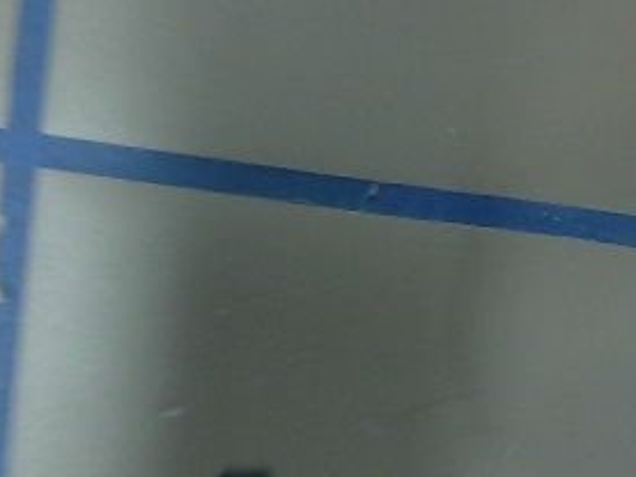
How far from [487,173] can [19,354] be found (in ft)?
0.49

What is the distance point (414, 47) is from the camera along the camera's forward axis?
312 mm

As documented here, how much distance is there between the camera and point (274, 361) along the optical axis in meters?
0.33

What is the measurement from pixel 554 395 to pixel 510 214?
6.0cm

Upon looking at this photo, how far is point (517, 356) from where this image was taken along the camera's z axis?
0.33 metres

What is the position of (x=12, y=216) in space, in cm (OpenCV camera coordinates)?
(-8.7, -0.7, 32.5)

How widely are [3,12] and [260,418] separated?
0.14 metres

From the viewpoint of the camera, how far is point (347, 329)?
33.0 cm

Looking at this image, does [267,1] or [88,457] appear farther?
[88,457]

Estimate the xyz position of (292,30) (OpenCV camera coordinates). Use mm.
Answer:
(-7, -61, 312)

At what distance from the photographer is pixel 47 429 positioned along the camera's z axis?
338mm

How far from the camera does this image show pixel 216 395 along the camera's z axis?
336 millimetres

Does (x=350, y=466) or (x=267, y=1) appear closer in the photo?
(x=267, y=1)

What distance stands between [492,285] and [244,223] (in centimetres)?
7.8

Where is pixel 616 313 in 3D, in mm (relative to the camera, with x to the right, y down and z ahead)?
(93, 24, 327)

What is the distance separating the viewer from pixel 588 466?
338mm

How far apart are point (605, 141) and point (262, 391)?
0.13 metres

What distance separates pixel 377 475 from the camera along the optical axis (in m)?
0.34

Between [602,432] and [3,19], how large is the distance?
0.718 feet

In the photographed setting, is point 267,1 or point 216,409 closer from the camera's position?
point 267,1

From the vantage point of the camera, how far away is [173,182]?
0.32 metres
